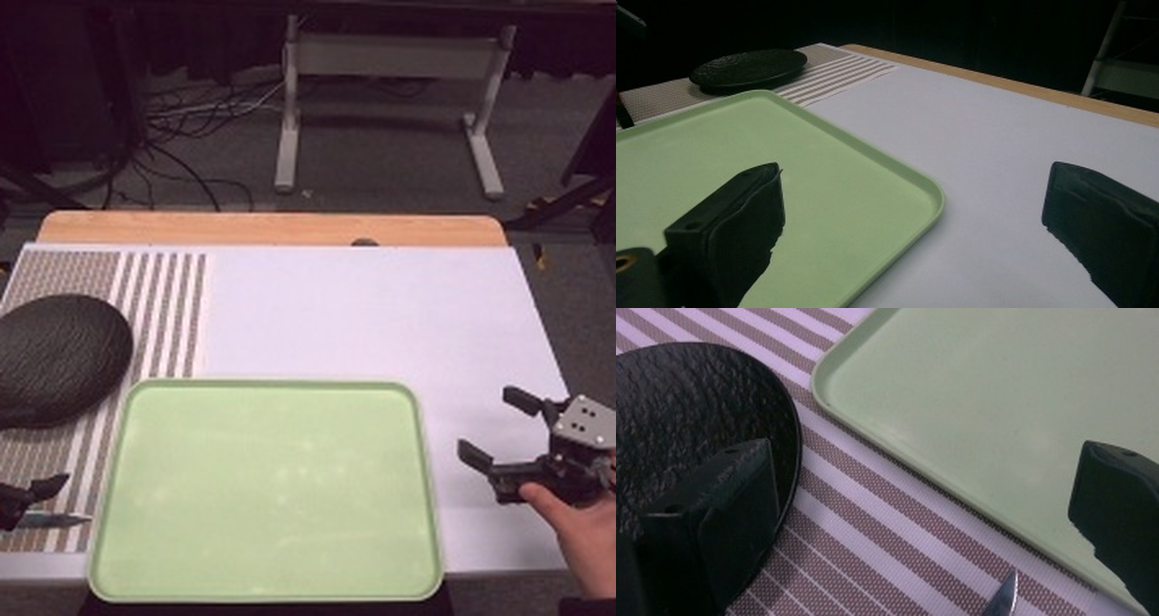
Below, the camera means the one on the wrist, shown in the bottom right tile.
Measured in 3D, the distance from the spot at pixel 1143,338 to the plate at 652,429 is 331 millimetres.
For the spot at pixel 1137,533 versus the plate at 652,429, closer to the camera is the spot at pixel 1137,533.
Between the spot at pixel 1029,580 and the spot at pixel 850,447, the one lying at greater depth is the spot at pixel 850,447.
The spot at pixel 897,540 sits 195 millimetres from the camera.
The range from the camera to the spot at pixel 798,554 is 194 millimetres.
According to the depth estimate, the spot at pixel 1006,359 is 237 millimetres from the camera.
